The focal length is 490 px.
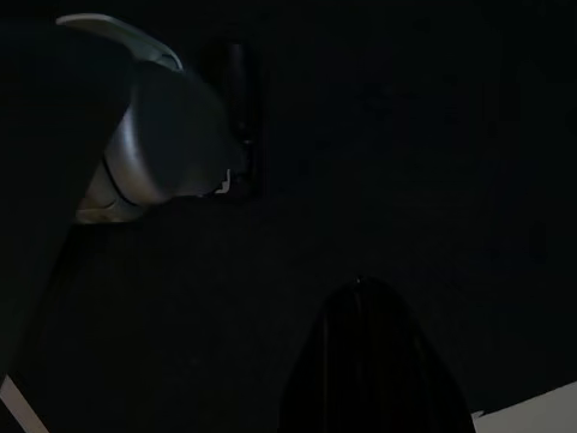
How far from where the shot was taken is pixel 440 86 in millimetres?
537

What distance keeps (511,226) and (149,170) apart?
47.5 cm

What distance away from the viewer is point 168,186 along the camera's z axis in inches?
9.73

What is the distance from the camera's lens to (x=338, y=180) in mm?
566

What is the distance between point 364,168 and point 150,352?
351 mm

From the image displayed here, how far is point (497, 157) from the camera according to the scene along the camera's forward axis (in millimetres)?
550

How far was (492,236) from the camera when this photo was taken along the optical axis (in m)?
0.571

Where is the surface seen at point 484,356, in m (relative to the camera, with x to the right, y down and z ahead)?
(0.254, 0.182, 0.617)

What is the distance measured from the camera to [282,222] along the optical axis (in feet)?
1.906

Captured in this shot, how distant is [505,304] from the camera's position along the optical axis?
59.2 centimetres

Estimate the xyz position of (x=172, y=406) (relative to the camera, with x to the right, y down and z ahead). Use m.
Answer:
(-0.149, 0.244, 0.636)

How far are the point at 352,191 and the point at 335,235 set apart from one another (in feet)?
0.187

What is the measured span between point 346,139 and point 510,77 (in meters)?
0.198

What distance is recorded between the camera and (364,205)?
1.873ft

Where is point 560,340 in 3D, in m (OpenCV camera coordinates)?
(0.347, 0.157, 0.598)

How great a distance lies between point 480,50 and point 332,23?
16.7 cm

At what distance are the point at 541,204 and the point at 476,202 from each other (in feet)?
0.259

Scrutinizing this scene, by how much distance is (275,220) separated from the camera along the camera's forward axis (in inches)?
22.88
